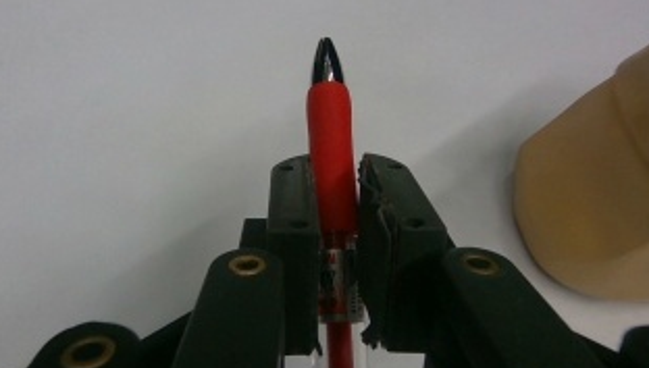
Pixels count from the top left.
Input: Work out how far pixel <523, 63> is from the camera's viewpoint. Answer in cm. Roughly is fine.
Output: 23 cm
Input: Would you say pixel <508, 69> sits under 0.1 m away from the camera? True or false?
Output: false
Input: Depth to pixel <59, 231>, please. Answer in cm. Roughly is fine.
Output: 15 cm
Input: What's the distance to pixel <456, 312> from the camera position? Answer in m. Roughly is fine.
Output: 0.07 m
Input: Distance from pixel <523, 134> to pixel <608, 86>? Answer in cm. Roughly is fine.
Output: 6 cm
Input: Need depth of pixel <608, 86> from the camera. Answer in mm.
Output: 145 mm
